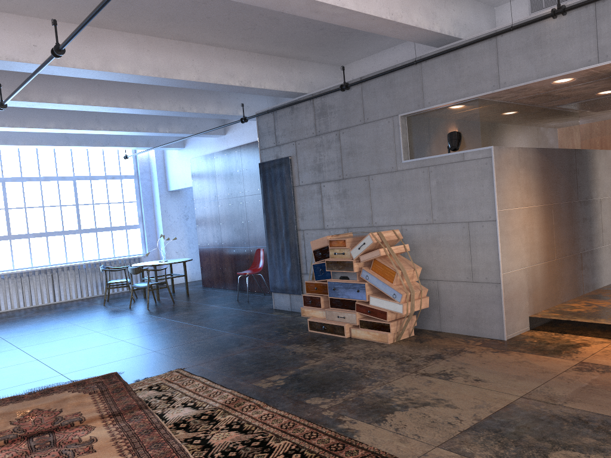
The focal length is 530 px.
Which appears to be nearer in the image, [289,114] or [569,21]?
[569,21]

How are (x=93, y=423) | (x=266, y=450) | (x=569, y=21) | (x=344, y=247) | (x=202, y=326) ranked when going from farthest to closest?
1. (x=202, y=326)
2. (x=344, y=247)
3. (x=569, y=21)
4. (x=93, y=423)
5. (x=266, y=450)

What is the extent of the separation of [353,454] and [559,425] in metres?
1.44

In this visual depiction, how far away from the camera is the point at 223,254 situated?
40.0 feet

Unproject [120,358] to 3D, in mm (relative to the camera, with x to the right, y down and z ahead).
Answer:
(-2560, 1462, 6534)

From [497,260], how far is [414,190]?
4.57ft

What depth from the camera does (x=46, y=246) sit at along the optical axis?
12.6m

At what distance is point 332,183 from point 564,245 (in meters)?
3.24

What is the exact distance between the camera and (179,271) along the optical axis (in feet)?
46.9

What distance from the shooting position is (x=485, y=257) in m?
5.93

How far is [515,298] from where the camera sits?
601 cm

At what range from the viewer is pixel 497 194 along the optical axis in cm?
579

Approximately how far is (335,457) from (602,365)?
278 cm

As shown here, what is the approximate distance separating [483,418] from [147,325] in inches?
247

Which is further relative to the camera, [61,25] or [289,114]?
[289,114]

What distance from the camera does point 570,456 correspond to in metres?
3.17

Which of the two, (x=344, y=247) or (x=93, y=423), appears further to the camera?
(x=344, y=247)

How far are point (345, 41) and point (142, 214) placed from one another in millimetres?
8725

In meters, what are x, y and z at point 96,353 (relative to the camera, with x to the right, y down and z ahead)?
(-3.01, 1.48, 6.90)

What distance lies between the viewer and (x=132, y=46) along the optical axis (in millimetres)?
6462

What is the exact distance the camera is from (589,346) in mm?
5364

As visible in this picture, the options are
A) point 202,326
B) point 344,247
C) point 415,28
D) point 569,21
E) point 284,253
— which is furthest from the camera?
point 284,253

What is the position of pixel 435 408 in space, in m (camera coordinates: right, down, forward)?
(0.84, 1.30, 4.08)
